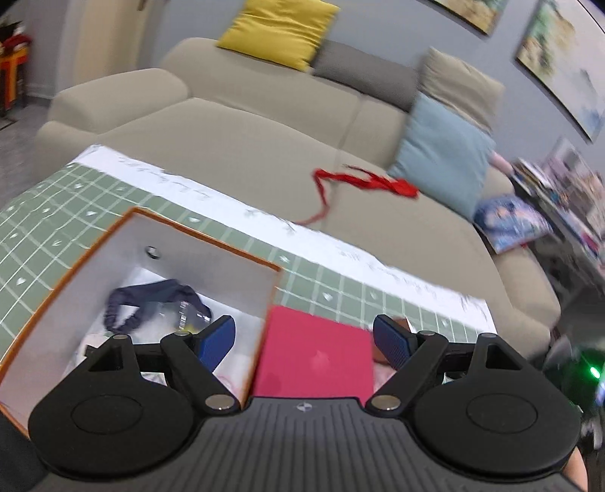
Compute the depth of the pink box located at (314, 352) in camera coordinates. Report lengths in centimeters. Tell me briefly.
About 25.8cm from the camera.
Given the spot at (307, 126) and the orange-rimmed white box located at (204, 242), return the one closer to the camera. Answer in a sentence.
The orange-rimmed white box located at (204, 242) is closest.
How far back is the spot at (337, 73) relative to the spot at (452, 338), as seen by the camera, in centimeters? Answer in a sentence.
I'd say 51.2cm.
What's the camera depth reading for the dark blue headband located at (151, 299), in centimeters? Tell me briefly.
Roughly 32.8cm from the viewpoint.
